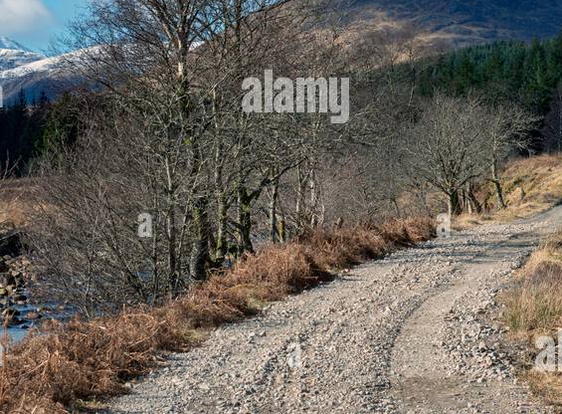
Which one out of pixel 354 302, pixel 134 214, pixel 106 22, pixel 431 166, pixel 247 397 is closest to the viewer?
pixel 247 397

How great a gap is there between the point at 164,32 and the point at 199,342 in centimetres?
947

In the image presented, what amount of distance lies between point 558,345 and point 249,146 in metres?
10.7

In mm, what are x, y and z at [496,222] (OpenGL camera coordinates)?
(9103, -614, -31315)

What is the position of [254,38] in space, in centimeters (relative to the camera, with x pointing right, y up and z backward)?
(-69, 432, -1871)

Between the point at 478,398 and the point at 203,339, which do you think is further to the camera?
the point at 203,339

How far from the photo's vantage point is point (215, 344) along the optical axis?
10.8m

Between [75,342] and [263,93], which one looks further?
[263,93]

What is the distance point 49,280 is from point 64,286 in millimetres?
1257

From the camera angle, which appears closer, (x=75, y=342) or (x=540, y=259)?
(x=75, y=342)

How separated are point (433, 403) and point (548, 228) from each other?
1900 cm

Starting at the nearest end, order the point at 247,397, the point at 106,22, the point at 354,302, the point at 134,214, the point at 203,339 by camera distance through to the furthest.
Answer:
1. the point at 247,397
2. the point at 203,339
3. the point at 354,302
4. the point at 106,22
5. the point at 134,214

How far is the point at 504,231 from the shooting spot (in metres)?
26.7

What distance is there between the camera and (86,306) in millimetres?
21609

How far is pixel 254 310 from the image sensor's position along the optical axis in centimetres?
1319

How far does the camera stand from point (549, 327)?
11249mm

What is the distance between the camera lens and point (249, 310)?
513 inches

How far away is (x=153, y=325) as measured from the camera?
10.7m

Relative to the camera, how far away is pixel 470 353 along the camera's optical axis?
33.3 feet

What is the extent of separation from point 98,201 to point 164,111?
191 inches

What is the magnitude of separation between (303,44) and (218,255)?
6458mm

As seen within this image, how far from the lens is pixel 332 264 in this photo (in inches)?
689

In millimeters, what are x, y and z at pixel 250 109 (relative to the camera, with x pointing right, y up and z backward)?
(-768, 2430, -18361)
